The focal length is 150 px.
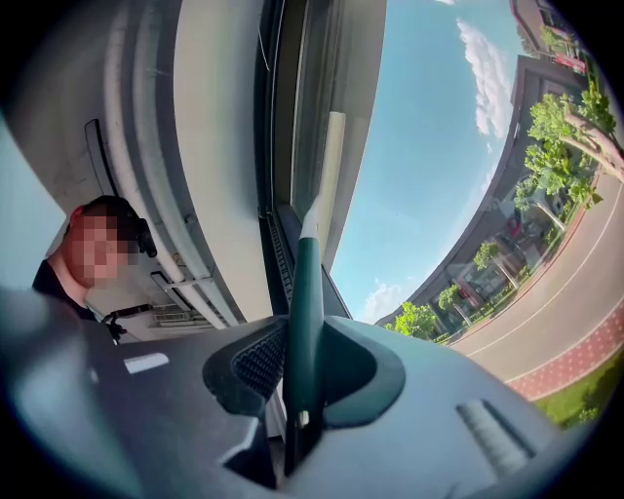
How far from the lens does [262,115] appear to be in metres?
0.266

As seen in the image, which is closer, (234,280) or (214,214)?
(214,214)

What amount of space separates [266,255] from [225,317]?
149.0 centimetres

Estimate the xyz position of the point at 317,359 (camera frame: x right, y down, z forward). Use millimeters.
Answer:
(4, 72, 81)

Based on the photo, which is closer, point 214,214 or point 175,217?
point 214,214

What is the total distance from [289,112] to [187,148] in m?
0.324

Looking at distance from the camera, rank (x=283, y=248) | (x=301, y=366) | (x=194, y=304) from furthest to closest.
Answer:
(x=194, y=304) → (x=283, y=248) → (x=301, y=366)

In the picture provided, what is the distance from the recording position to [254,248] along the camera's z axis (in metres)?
0.657

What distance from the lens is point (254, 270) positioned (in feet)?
2.467

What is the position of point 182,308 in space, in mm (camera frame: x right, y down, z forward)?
(-2492, 1201, 2201)

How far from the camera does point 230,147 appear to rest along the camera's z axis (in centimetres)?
37.1

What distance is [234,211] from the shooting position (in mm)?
512

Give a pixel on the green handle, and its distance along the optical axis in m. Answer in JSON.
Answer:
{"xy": [303, 292], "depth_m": 0.106}

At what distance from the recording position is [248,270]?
0.736 m

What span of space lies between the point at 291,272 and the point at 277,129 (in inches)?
12.88

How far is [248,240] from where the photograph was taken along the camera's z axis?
617 mm

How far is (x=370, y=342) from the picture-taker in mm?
68

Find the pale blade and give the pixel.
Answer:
(330, 176)

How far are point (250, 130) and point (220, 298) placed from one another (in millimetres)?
1291
